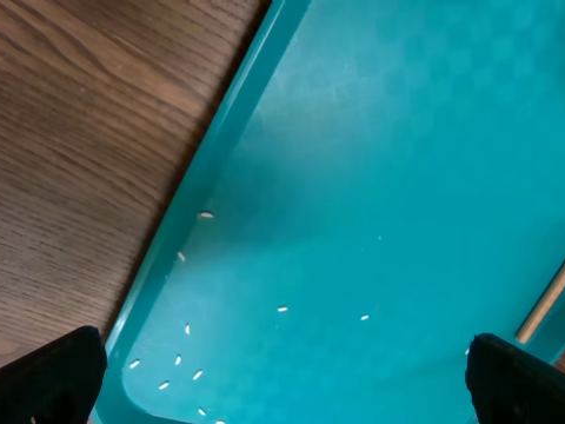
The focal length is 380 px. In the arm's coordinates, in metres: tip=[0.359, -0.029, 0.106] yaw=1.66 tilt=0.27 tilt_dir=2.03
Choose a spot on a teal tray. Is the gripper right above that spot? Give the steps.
Teal tray: pixel (420, 146)
Where the gripper would land: (230, 204)
Offset right in the picture ≈ 0.104 m
Offset up in the picture ≈ 0.027 m
Picture right, in the arm's axes = (cos(yaw), sin(yaw)) = (cos(1.66), sin(1.66)) = (-0.089, 0.996)
Picture up, in the arm's axes = (-sin(yaw), cos(yaw)) = (-0.996, -0.089)
Move = offset right * picture right + offset up * picture up = 0.104 * (-0.089, 0.996) + 0.027 * (-0.996, -0.089) = (-0.036, 0.101) m
Target = tip + move = (0.359, -0.029) + (-0.036, 0.101) = (0.323, 0.072) m
Length of the move = sqrt((-0.036)^2 + 0.101^2) = 0.107 m
Lined up (within 0.02 m)? 0.107 >= 0.02, so no
